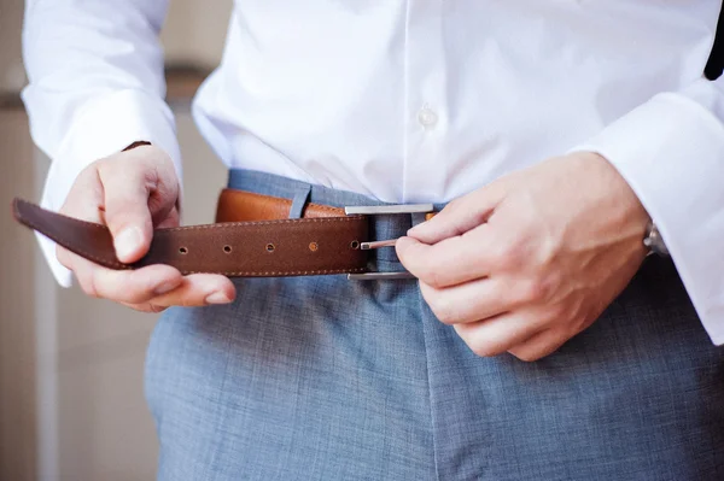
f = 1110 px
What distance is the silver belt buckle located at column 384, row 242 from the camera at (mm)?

About 612mm from the camera.

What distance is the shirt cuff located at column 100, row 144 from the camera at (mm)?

About 689mm from the camera.

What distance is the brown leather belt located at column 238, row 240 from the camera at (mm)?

About 615mm from the camera.

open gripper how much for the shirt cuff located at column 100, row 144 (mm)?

76mm wide.

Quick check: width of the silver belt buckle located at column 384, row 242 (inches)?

It measures about 1.7in.

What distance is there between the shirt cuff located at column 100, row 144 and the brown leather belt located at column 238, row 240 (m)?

Somewhere around 0.134m.

